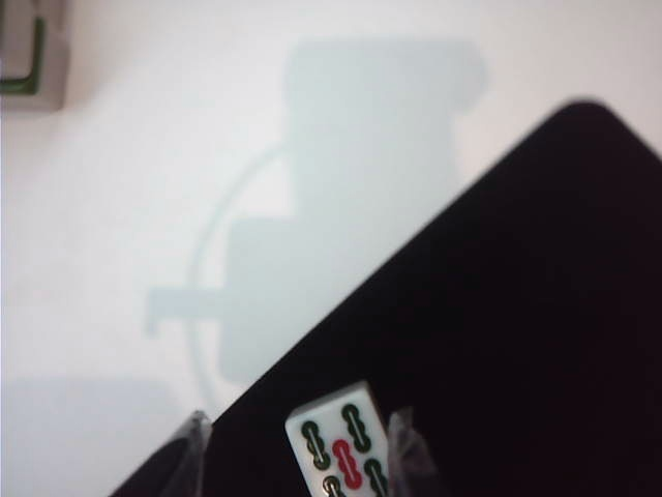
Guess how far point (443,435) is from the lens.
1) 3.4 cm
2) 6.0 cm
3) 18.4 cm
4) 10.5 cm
3)

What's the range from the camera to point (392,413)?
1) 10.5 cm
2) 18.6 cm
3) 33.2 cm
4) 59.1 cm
2)

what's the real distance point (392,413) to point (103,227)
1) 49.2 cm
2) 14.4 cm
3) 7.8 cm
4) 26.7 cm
2)

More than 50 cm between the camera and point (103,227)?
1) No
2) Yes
1)

